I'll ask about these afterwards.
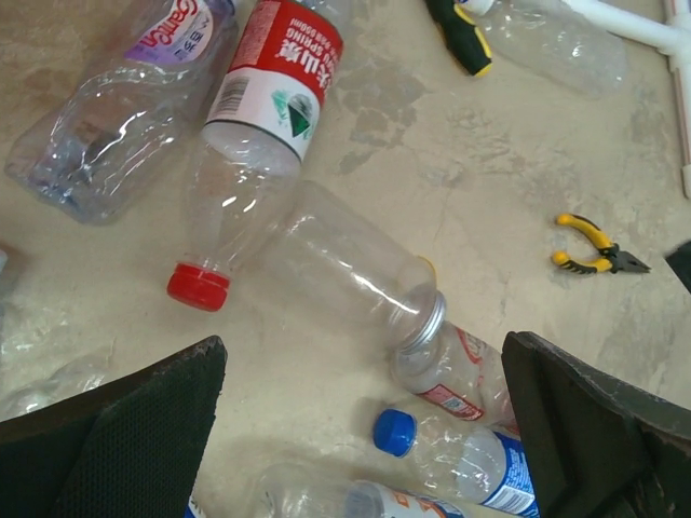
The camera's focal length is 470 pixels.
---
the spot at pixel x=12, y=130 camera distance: 11.0 in
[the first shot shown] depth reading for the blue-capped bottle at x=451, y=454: 13.1 in
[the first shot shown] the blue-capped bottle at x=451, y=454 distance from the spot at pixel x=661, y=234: 16.0 in
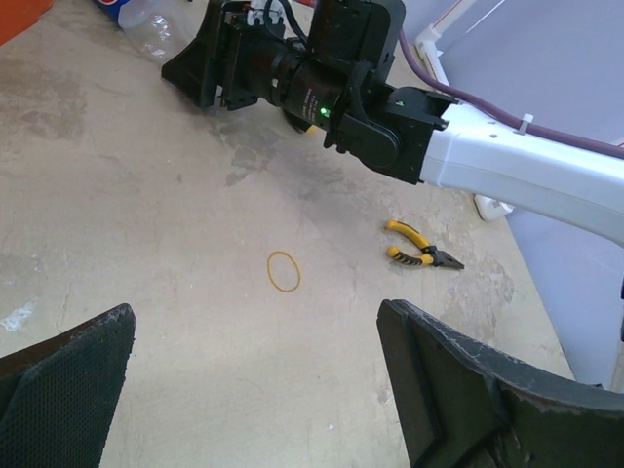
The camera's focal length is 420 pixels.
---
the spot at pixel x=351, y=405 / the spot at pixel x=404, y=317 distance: 13.4 in
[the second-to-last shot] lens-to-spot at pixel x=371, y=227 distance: 11.9 in
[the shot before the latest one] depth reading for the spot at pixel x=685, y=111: 21.6 in
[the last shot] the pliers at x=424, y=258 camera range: 23.1 in
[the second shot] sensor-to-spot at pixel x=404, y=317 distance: 5.3 in
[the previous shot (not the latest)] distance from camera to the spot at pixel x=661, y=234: 20.8 in
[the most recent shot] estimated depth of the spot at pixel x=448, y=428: 3.9 in
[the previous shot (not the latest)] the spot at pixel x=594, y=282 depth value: 18.5 in
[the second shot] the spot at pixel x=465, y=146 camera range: 13.1 in
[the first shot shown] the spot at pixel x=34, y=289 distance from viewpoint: 10.9 in
